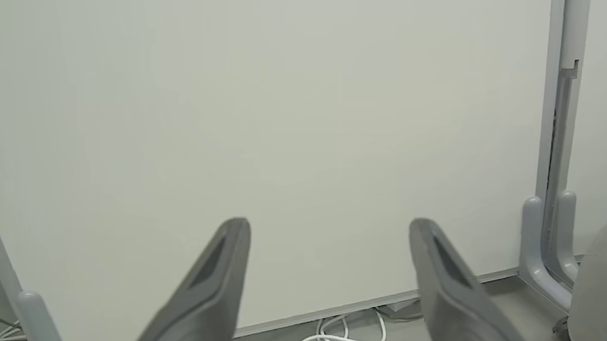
Find which of the surface at x=453, y=39 and the surface at x=582, y=272 lies farther from the camera. Answer in JSON.
Answer: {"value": "surface at x=453, y=39"}
does the camera sit more than 2 m from the surface at x=328, y=221
Answer in JSON.
Answer: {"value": false}
depth of the surface at x=238, y=128
Use metres. No need to be exact. Answer in JSON.
Answer: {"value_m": 0.69}
Roughly how far is the surface at x=328, y=221 from the surface at x=582, y=272 in the actual scene, in metres? No need to be exact. Answer in JSON.
Answer: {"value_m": 0.42}
What's the range from the camera to the surface at x=510, y=113, in metres? No need to be exact. Answer in JSON.
Answer: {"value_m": 0.75}
